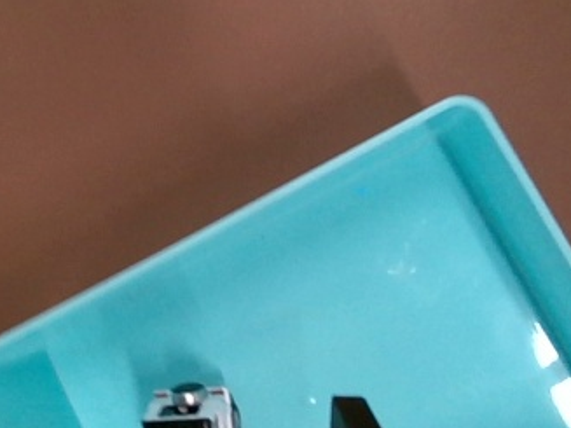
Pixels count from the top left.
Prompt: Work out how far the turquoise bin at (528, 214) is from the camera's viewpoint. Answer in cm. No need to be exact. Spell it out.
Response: Thirty-three centimetres

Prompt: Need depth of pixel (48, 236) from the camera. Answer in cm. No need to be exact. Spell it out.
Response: Forty-seven centimetres

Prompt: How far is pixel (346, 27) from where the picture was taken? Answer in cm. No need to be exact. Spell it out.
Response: Forty-four centimetres

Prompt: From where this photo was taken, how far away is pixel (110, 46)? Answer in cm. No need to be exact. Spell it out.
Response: Forty-five centimetres

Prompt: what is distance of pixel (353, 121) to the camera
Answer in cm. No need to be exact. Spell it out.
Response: Forty-four centimetres

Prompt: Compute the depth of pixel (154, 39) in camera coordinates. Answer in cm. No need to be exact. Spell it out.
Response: Forty-five centimetres

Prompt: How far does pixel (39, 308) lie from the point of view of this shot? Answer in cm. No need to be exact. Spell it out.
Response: Forty-seven centimetres

